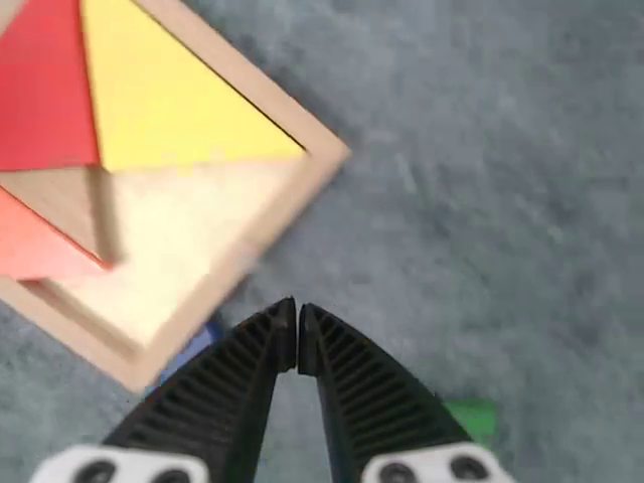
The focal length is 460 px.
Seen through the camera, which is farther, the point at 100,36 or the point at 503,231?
the point at 503,231

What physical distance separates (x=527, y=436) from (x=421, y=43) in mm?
169

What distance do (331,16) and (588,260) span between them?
0.448 ft

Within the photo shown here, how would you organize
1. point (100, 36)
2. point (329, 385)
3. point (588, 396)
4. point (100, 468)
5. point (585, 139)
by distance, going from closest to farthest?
point (100, 468)
point (329, 385)
point (100, 36)
point (585, 139)
point (588, 396)

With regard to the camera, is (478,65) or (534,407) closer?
(478,65)

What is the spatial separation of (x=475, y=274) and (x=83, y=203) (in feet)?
0.498

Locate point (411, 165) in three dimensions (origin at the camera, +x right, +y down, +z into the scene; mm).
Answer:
(36, -27, 173)

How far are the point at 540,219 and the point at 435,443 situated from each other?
0.127 m

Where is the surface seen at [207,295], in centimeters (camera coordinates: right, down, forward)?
(-4.2, 2.3, 17.5)

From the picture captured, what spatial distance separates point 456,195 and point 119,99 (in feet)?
0.413

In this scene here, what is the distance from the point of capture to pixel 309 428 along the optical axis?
19.4 cm

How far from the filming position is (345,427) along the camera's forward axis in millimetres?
86

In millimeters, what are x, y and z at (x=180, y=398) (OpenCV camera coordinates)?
(-26, 32, 89)

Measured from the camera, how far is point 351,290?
0.602 ft

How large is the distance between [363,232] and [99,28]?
0.115m

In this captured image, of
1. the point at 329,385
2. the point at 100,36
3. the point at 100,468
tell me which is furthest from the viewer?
the point at 100,36

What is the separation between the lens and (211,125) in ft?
0.512

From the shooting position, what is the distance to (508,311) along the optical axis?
7.40 inches

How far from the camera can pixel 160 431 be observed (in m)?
0.082

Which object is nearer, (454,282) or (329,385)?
(329,385)

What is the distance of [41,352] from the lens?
0.183m

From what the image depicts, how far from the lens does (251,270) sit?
178 millimetres

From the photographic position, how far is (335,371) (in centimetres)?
10.2
